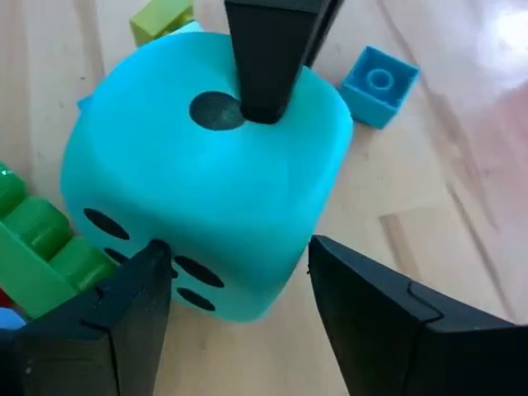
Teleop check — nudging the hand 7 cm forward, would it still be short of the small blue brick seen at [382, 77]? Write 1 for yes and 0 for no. 1
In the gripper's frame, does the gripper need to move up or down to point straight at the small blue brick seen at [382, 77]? up
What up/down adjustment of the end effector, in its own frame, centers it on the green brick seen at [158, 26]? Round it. 7 cm up
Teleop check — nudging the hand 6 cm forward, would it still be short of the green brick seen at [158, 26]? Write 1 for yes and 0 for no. 1
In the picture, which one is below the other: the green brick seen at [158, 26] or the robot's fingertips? the robot's fingertips
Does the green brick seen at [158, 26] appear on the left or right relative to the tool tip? left
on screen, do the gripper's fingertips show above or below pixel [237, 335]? above
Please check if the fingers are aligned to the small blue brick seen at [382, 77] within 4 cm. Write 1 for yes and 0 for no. 0
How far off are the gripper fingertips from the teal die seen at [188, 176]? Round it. 3 cm
